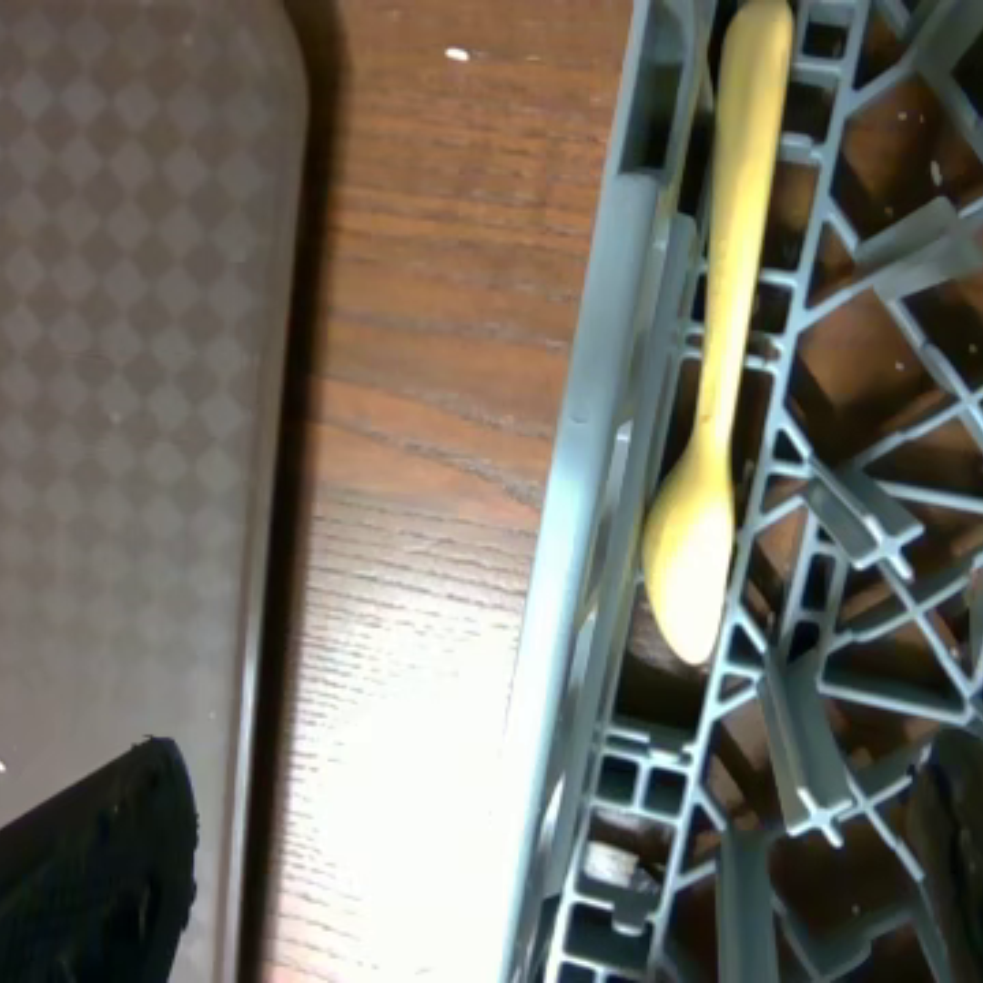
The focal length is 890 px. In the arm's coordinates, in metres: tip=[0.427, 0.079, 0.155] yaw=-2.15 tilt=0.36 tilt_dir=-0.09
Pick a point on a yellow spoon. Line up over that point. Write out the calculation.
Yellow spoon: pixel (689, 531)
Going straight down, the gripper lands at: (622, 591)
Error right in the image: about 0.014 m
Error up in the image: about 0.010 m
Image right, in the arm's axes = (cos(yaw), sin(yaw)) = (cos(-2.15), sin(-2.15)) = (-0.547, -0.837)
Image up, in the arm's axes = (-sin(yaw), cos(yaw)) = (0.837, -0.547)
Move = error right * image right + error up * image up = 0.014 * (-0.547, -0.837) + 0.010 * (0.837, -0.547) = (0.001, -0.017) m
Goal = tip + move = (0.427, 0.079) + (0.001, -0.017) = (0.428, 0.062) m
Length of the move = sqrt(0.001^2 + (-0.017)^2) = 0.017 m
Lined up before the move (within 0.02 m)? 0.017 < 0.02, so yes
